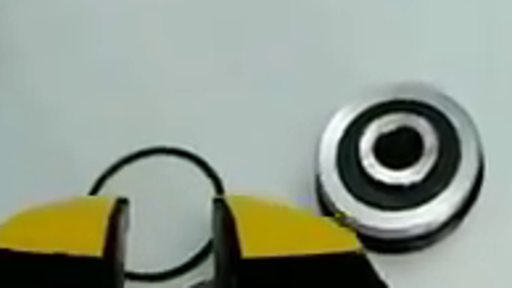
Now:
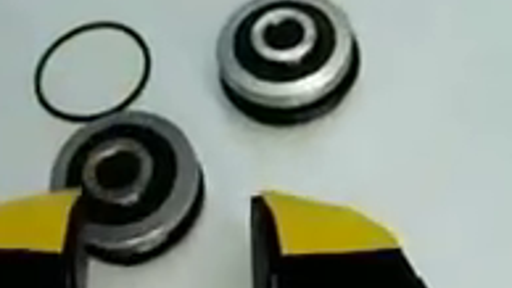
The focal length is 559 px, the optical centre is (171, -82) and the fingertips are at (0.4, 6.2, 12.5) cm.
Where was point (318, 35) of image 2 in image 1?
[433, 137]
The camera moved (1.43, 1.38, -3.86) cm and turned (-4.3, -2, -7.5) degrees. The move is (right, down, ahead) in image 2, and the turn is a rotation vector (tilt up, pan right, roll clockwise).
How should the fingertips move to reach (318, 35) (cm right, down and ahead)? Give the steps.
Match in image 1: (433, 137)
Lens distortion: too large to triangulate
Depth ≈ 16.1 cm
Right of the camera ≈ 4.4 cm
Down from the camera ≈ 3.5 cm
Offset = (right, down, depth) − fingertips = (4.4, 3.5, 16.1) − (0.4, 6.2, 12.5) = (4.0, -2.7, 3.6) cm
Would closing now pinch that exact spot? no
